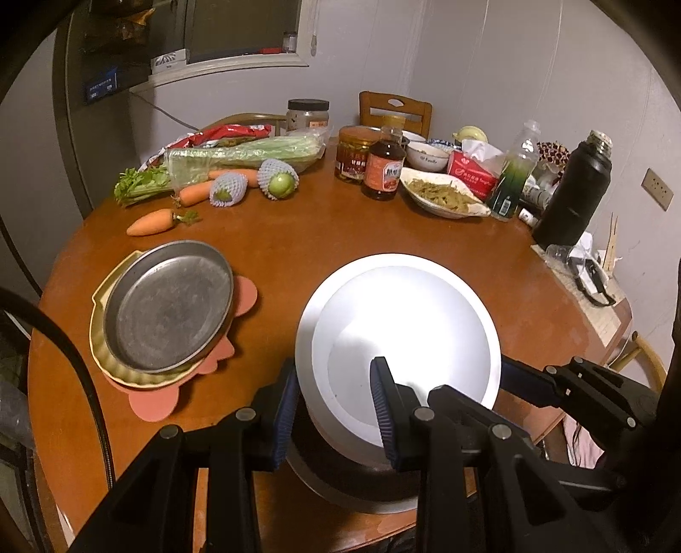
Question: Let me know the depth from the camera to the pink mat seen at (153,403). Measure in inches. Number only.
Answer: 5.9

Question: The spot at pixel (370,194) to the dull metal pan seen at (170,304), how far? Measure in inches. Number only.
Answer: 14.0

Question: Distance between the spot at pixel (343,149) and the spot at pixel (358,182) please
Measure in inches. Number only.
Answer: 2.7

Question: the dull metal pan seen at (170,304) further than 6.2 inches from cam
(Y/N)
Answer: Y

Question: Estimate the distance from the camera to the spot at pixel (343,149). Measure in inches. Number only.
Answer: 16.7

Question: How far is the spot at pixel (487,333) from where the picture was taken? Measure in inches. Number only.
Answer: 5.0

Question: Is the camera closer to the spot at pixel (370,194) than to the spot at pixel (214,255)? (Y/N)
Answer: N

